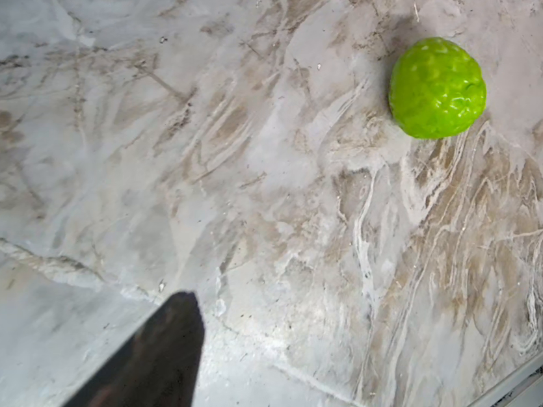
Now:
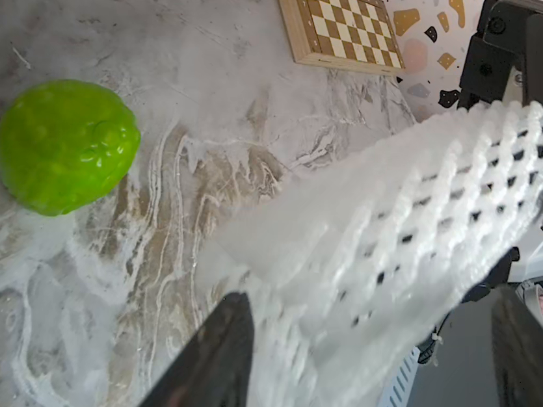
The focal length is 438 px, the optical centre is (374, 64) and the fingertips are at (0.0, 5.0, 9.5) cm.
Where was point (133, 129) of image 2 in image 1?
[483, 100]
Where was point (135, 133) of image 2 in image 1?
[484, 104]
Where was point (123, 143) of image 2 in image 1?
[478, 107]
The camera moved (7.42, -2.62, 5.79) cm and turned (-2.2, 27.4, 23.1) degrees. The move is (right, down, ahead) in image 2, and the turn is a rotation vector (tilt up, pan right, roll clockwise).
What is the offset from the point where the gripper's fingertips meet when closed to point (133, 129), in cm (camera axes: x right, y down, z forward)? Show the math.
Same point in image 1: (483, 100)
Lens distortion: small
Corrected for the turn = (483, 100) rotated by (2.2, -27.4, -23.1) degrees = (277, 80)
Parallax in x = 277 - 133 = 144 px
Pixels from centre = 277 - 374 = -97 px
Depth = (focal length · move right - pixels from centre · move ahead) / parallax = (438 · 7.42 - (-97) · 5.79) / 144 = (3249.96 - (-561.63)) / 144 = 3811.59 / 144 = 26.5 cm
Right of the camera ≈ -14.6 cm
Down from the camera ≈ 3.6 cm
From the fingertips = (right, down, depth) - fingertips = (-14.6, 3.6, 26.5) - (0.0, 5.0, 9.5) = (-14.6, -1.4, 17.0) cm
If I closed now, would that point be between the fingertips? no
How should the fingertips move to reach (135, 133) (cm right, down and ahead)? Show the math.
Same point in image 1: (484, 104)
Lens distortion: small
Corrected for the turn = (484, 104) rotated by (2.2, -27.4, -23.1) degrees = (280, 83)
Parallax in x = 280 - 135 = 145 px
Pixels from centre = 280 - 374 = -94 px
Depth = (focal length · move right - pixels from centre · move ahead) / parallax = (438 · 7.42 - (-94) · 5.79) / 145 = (3249.96 - (-544.26)) / 145 = 3794.22 / 145 = 26.2 cm
Right of the camera ≈ -14.3 cm
Down from the camera ≈ 3.8 cm
From the fingertips = (right, down, depth) - fingertips = (-14.3, 3.8, 26.2) - (0.0, 5.0, 9.5) = (-14.3, -1.2, 16.7) cm
If I closed now, would that point be between the fingertips? no
